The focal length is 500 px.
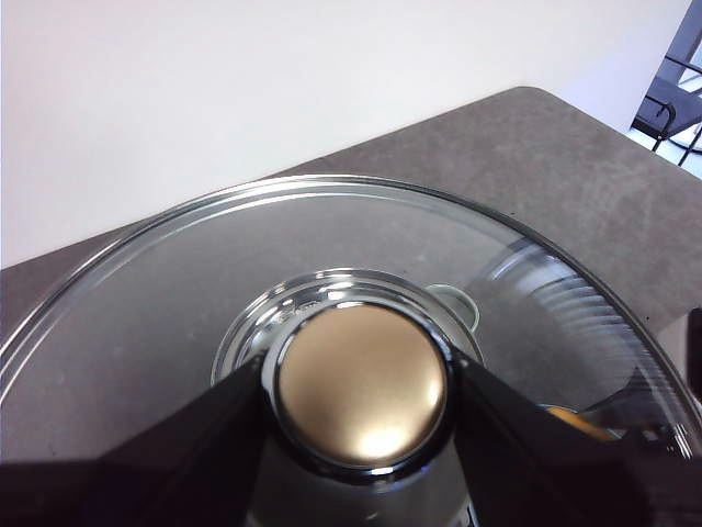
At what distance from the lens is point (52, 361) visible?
169 millimetres

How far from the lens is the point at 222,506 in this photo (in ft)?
0.309

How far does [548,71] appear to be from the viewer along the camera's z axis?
3.718ft

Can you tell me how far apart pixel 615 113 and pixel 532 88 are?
54.0 centimetres

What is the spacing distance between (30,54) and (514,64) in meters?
0.868

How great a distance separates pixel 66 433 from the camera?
18.2cm

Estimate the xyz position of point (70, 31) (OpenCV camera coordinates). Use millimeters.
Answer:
(-307, -248, 532)

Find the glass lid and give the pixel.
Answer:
(165,298)

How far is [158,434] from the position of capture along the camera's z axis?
87 mm

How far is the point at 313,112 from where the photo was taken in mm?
809

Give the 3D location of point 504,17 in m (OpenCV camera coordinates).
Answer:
(0.267, -0.455, 0.922)

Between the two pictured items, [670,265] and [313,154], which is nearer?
[670,265]

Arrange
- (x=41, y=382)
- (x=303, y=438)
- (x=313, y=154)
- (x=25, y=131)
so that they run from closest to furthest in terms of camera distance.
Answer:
(x=303, y=438) → (x=41, y=382) → (x=25, y=131) → (x=313, y=154)

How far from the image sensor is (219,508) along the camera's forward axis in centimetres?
9.3

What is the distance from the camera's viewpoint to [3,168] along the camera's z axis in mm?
583

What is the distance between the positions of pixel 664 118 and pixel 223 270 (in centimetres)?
194.0

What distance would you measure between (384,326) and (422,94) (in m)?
0.896

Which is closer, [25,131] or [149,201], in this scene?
[25,131]
